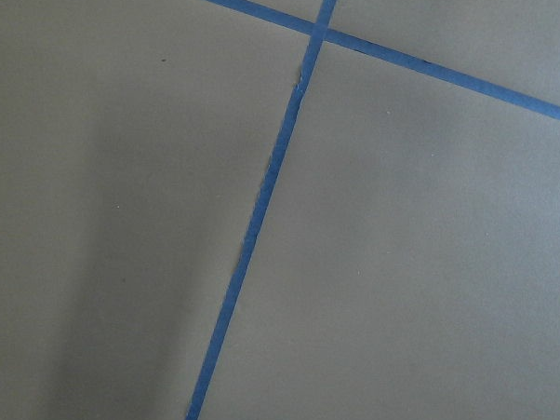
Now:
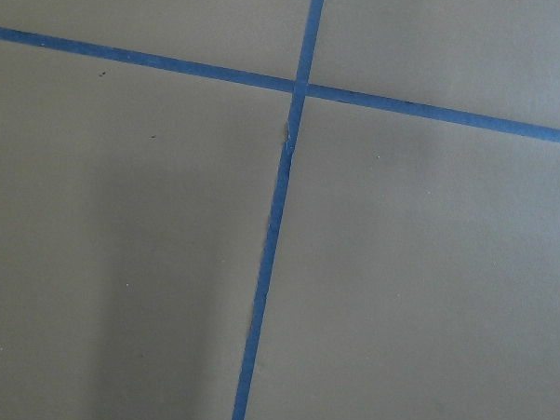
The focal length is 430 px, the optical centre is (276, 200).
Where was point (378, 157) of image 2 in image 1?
[387, 113]
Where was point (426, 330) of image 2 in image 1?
[410, 290]
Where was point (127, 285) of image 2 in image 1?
[118, 207]
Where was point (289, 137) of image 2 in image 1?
[301, 80]
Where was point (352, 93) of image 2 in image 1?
[370, 44]
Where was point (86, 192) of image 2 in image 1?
[87, 107]
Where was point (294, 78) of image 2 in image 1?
[314, 20]
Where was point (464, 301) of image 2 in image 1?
[452, 267]
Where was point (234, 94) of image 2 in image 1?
[252, 28]
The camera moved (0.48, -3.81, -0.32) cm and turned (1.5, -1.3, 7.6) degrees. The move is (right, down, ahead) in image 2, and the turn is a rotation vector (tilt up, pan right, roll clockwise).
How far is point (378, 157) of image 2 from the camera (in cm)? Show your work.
In image 1: (387, 113)
Lens distortion: small
Without the rotation = (387, 113) rotated by (-1.5, 1.3, -7.6) degrees = (385, 110)
Disparity in y = 110 - 157 = -47 px
Pixels from centre = 110 - 200 = -90 px
Depth = (focal length * move down - pixels from centre * move ahead) / disparity = (430 * (-3.81) - (-90) * (-0.32)) / (-47) = (-1638.3 - 28.8) / (-47) = -1667.1 / (-47) = 35.5 cm
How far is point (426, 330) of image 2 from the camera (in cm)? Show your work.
In image 1: (410, 290)
Lens distortion: small
Without the rotation = (410, 290) rotated by (-1.5, 1.3, -7.6) degrees = (433, 283)
Disparity in y = 283 - 330 = -47 px
Pixels from centre = 283 - 200 = 83 px
Depth = (focal length * move down - pixels from centre * move ahead) / disparity = (430 * (-3.81) - 83 * (-0.32)) / (-47) = (-1638.3 - (-26.56)) / (-47) = -1611.74 / (-47) = 34.3 cm
